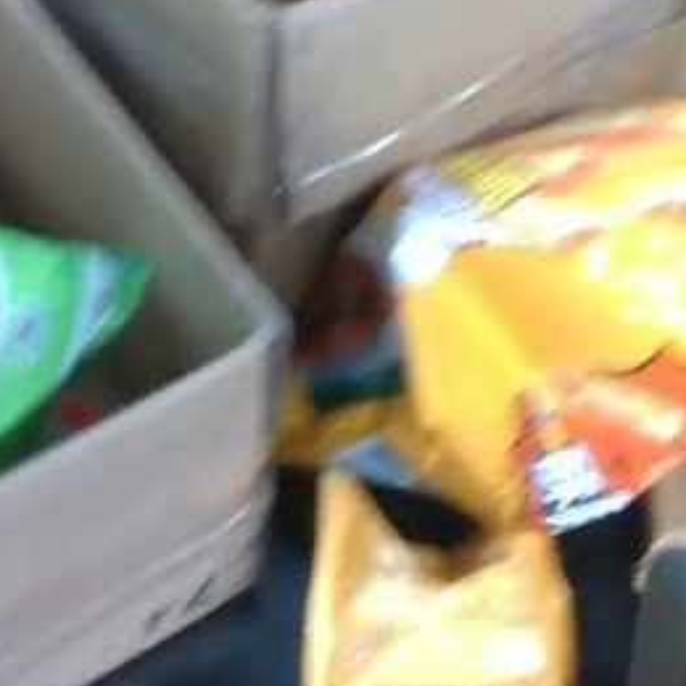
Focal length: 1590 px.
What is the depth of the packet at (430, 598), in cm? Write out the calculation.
Actual size ~ 7.6 cm
Endpoints: (310, 591), (571, 608)
Size in the image = sqrt((571 - 310)**2 + (608 - 591)**2) = 262 px
Distance from the camera = focal length * actual size / size in the image = 1590 * 7.6 / 262 = 46.1 cm
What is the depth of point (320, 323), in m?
0.506
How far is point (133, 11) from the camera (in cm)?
46.2
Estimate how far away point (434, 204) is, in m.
0.456
